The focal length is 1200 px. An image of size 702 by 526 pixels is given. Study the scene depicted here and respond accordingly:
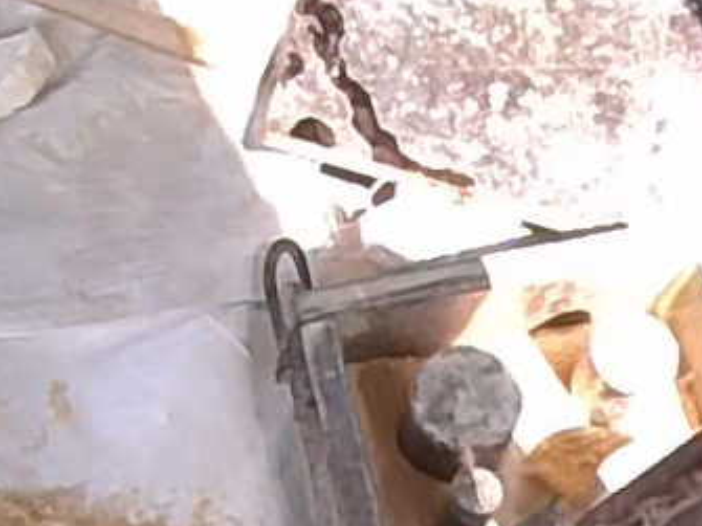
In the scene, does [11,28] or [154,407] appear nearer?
[154,407]

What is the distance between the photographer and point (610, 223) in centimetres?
78.2

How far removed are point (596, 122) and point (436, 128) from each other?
108mm

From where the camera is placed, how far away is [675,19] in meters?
0.867

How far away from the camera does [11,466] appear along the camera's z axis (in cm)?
71.0

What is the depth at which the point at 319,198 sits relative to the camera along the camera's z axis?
0.792 meters

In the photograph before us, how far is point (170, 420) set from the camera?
73.3cm

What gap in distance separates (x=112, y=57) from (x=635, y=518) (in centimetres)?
55.6

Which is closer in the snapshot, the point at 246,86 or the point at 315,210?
the point at 315,210

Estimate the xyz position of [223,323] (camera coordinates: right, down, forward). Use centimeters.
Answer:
(-8.1, 3.8, 75.6)

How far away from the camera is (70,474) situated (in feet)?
2.335

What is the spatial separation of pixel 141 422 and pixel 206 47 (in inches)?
11.65

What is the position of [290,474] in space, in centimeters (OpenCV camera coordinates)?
(-3.7, 12.8, 72.9)

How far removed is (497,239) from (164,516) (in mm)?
278

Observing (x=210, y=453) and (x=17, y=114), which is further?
(x=17, y=114)

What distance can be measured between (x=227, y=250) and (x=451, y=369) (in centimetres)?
19.9

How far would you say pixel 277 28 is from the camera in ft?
2.933

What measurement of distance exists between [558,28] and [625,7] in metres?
0.056

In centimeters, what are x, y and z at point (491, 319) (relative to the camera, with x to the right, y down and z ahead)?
(8.3, 3.4, 72.7)

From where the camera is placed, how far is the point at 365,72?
797mm

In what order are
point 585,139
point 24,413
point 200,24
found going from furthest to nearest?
point 200,24 > point 585,139 > point 24,413

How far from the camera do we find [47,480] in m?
0.708

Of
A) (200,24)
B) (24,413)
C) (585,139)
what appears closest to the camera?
(24,413)
